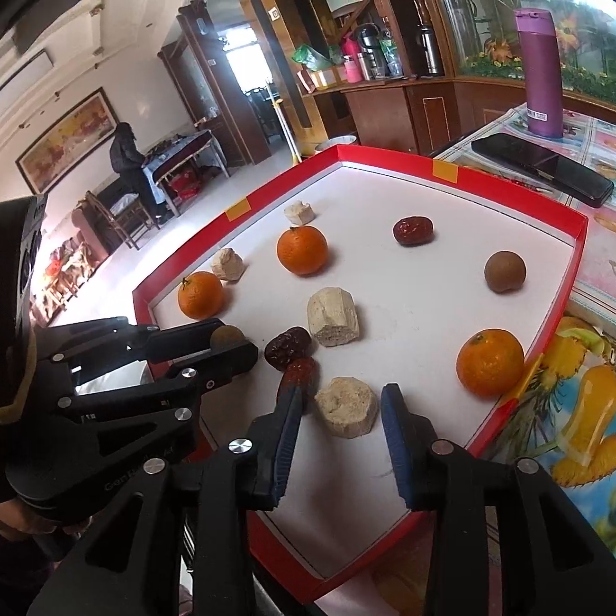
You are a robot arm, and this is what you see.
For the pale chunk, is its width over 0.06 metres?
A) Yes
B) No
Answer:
B
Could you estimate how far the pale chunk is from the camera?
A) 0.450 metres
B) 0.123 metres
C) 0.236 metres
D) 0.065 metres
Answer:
B
